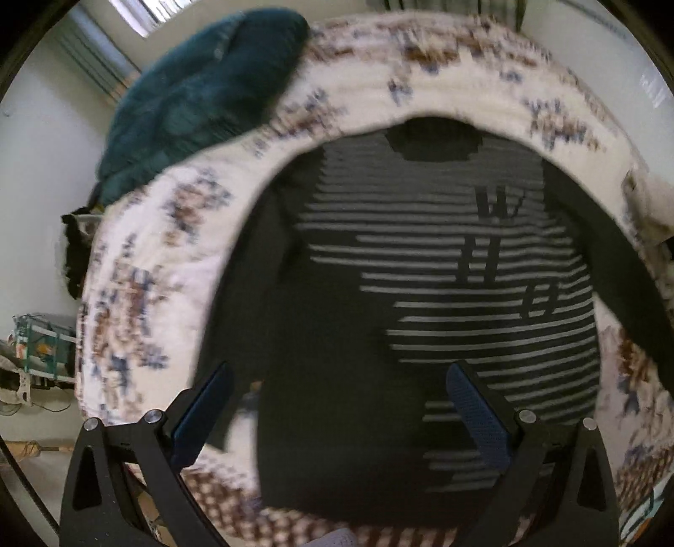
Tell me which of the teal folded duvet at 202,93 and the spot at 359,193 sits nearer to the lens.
The spot at 359,193.

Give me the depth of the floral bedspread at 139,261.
51.6cm.

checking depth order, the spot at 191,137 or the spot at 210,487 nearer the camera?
The spot at 210,487.

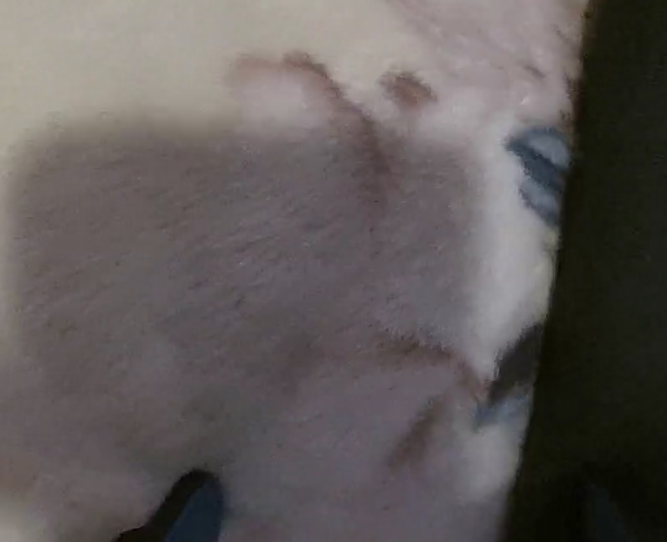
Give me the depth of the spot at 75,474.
8.3cm.

